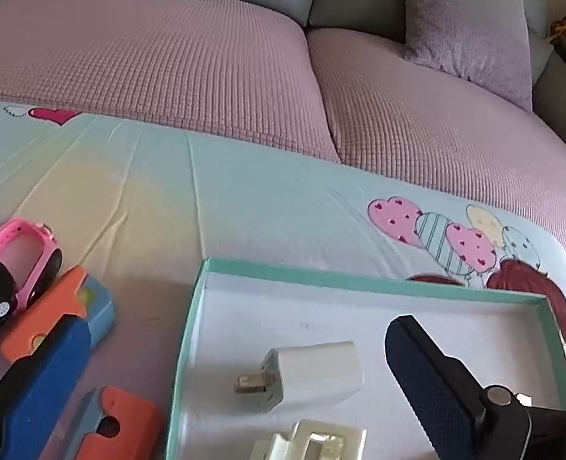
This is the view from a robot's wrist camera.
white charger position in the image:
(312, 370)
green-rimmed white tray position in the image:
(369, 280)
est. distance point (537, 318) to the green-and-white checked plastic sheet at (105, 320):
not visible
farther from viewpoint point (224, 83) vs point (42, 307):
point (224, 83)
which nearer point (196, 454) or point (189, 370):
point (196, 454)
